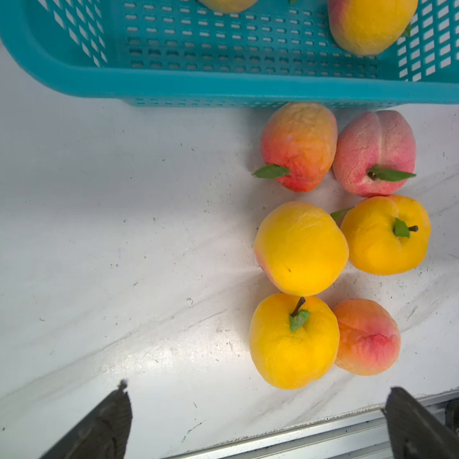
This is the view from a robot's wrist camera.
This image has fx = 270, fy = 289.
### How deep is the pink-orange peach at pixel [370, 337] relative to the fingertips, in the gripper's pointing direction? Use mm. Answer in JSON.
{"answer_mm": 114}

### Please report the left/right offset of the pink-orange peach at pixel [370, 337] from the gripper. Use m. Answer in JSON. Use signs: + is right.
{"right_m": 0.104}

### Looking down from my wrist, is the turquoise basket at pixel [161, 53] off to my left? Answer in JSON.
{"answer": true}

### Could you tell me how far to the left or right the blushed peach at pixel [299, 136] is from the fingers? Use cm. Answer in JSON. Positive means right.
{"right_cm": 3.9}

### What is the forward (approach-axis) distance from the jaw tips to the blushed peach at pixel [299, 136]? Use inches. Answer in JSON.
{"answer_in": 6.3}

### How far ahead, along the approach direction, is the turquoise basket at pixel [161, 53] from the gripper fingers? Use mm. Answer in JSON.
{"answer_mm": 218}

